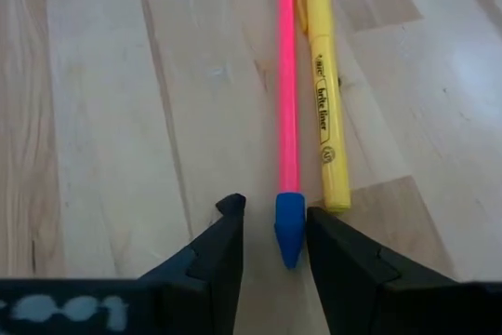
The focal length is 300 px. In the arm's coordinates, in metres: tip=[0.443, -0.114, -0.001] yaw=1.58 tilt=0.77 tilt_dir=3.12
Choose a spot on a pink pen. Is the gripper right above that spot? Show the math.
Pink pen: at (286, 102)
Spot straight below the gripper: (277, 223)
Offset right in the picture ~ 0.005 m
Offset up in the picture ~ 0.048 m
Picture right, in the arm's axes = (cos(yaw), sin(yaw)) = (cos(1.58), sin(1.58)) = (-0.009, 1.000)
Picture up, in the arm's axes = (-sin(yaw), cos(yaw)) = (-1.000, -0.009)
Move = offset right * picture right + offset up * picture up = 0.005 * (-0.009, 1.000) + 0.048 * (-1.000, -0.009) = (-0.048, 0.005) m
New position = tip + move = (0.443, -0.114) + (-0.048, 0.005) = (0.395, -0.109) m
Distance to move = sqrt((-0.048)**2 + 0.005**2) = 0.048 m
Lined up (within 0.02 m)? 0.048 >= 0.02, so no
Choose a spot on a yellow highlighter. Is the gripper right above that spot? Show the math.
Yellow highlighter: at (323, 102)
Spot straight below the gripper: (277, 223)
Offset right in the picture ~ 0.019 m
Offset up in the picture ~ 0.047 m
Picture right, in the arm's axes = (cos(yaw), sin(yaw)) = (cos(1.58), sin(1.58)) = (-0.009, 1.000)
Picture up, in the arm's axes = (-sin(yaw), cos(yaw)) = (-1.000, -0.009)
Move = offset right * picture right + offset up * picture up = 0.019 * (-0.009, 1.000) + 0.047 * (-1.000, -0.009) = (-0.047, 0.019) m
New position = tip + move = (0.443, -0.114) + (-0.047, 0.019) = (0.396, -0.095) m
Distance to move = sqrt((-0.047)**2 + 0.019**2) = 0.051 m
Lined up (within 0.02 m)? 0.051 >= 0.02, so no
